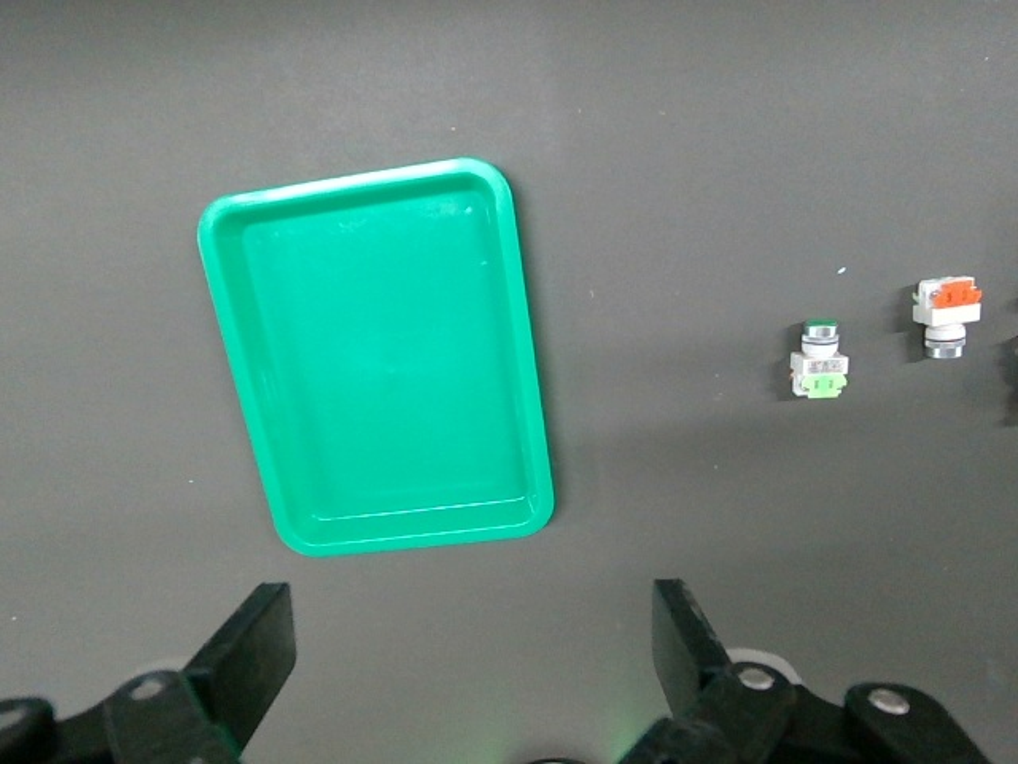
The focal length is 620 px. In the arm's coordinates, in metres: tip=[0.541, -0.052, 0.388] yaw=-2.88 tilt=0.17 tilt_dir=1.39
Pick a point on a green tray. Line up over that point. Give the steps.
Green tray: pixel (369, 295)
Spot straight below the gripper: (533, 358)
Gap right in the picture ≈ -0.143 m
Gap up in the picture ≈ 0.052 m
Picture right, in the arm's axes = (cos(yaw), sin(yaw)) = (cos(-2.88), sin(-2.88)) = (-0.966, -0.259)
Picture up, in the arm's axes = (-sin(yaw), cos(yaw)) = (0.259, -0.966)
Move = gap right × picture right + gap up × picture up = -0.143 × (-0.966, -0.259) + 0.052 × (0.259, -0.966) = (0.152, -0.013) m
Goal = tip + move = (0.541, -0.052) + (0.152, -0.013) = (0.693, -0.065) m
Length of the move = √(0.152² + (-0.013)²) = 0.153 m
Lined up to begin with (within 0.02 m)? 0.153 ≥ 0.02, so no
